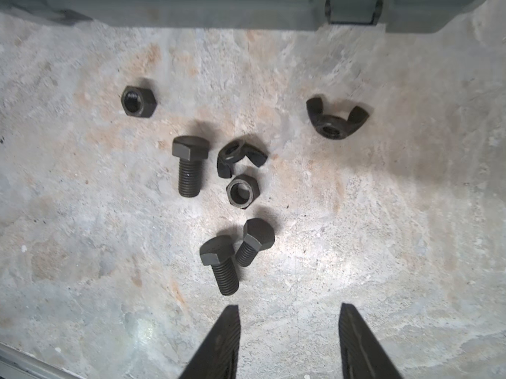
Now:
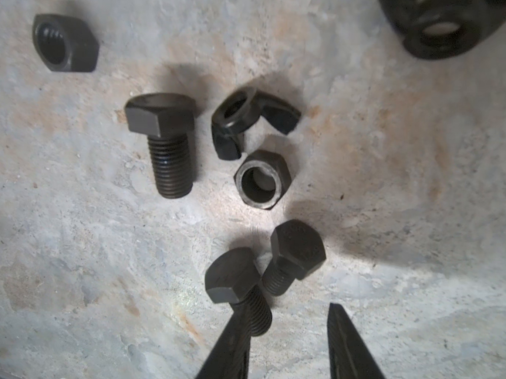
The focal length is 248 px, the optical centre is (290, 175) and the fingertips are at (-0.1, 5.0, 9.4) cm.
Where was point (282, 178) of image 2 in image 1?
[253, 191]
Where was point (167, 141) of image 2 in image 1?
[191, 163]
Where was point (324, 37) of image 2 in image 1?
[282, 120]
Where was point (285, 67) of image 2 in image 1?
[261, 131]
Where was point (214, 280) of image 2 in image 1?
[205, 250]
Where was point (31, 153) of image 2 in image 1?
[91, 160]
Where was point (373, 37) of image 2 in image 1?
[306, 124]
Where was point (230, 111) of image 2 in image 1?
[229, 151]
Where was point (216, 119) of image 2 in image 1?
[221, 154]
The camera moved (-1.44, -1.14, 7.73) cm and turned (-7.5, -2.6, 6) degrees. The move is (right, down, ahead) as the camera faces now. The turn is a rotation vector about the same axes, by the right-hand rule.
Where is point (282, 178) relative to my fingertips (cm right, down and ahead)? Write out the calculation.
In image 1: (253, 191)
Lens distortion: small
Without the rotation = (253, 191) rotated by (7.5, 2.6, -6) degrees = (265, 162)
Shift in x = 265 − 282 = -17 px
Pixels from centre = 265 − 290 = -25 px
Depth = (focal length × move right − pixels from centre × move ahead) ÷ shift = (248 × (-1.44) − (-25) × 7.73) ÷ (-17) = (-357.12 − (-193.25)) ÷ (-17) = -163.87 ÷ (-17) = 9.6 cm
Right of the camera = (x − centre x) × depth ÷ focal length = (282 − 290) × 9.6 ÷ 248 = -0.3 cm
Down from the camera = (y − centre y) × depth ÷ focal length = (178 − 175) × 9.6 ÷ 248 = 0.1 cm
Offset = (right, down, depth) − fingertips = (-0.3, 0.1, 9.6) − (-0.1, 5.0, 9.4) = (-0.2, -4.9, 0.2) cm
Between the fingers? no
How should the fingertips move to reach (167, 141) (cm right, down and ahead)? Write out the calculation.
In image 1: (191, 163)
Lens distortion: small
Without the rotation = (191, 163) rotated by (7.5, 2.6, -6) degrees = (200, 140)
Shift in x = 200 − 167 = 33 px
Pixels from centre = 200 − 290 = -90 px
Depth = (focal length × move right − pixels from centre × move ahead) ÷ shift = (248 × (-1.44) − (-90) × 7.73) ÷ 33 = (-357.12 − (-695.7)) ÷ 33 = 338.58 ÷ 33 = 10.3 cm
Right of the camera = (x − centre x) × depth ÷ focal length = (167 − 290) × 10.3 ÷ 248 = -5.1 cm
Down from the camera = (y − centre y) × depth ÷ focal length = (141 − 175) × 10.3 ÷ 248 = -1.4 cm
Offset = (right, down, depth) − fingertips = (-5.1, -1.4, 10.3) − (-0.1, 5.0, 9.4) = (-5.0, -6.4, 0.9) cm
Between the fingers? no
